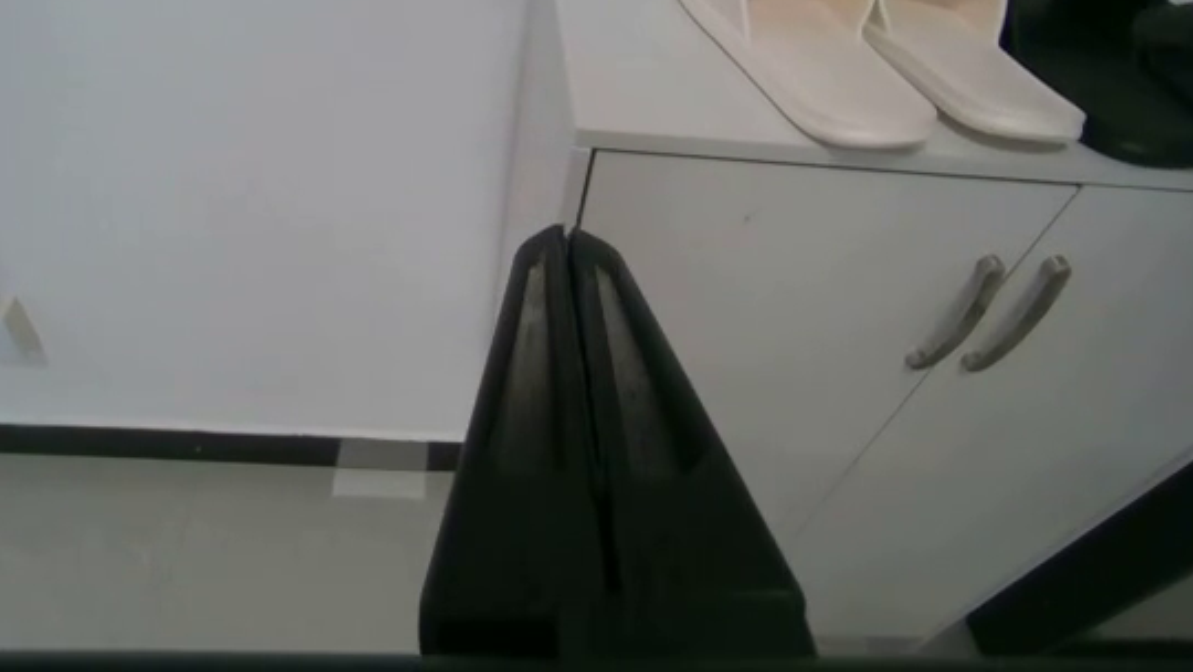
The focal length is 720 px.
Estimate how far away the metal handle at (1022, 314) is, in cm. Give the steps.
Actual span ~ 7.5 cm
Opposite edges: (976, 370), (1065, 263)
Apparent span = sqrt((1065 - 976)**2 + (370 - 263)**2) = 139 px
Distance = focal length * actual span / apparent span = 720 * 7.5 / 139 = 38.8 cm
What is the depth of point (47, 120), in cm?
55.8
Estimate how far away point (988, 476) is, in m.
0.49
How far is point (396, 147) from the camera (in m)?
0.58
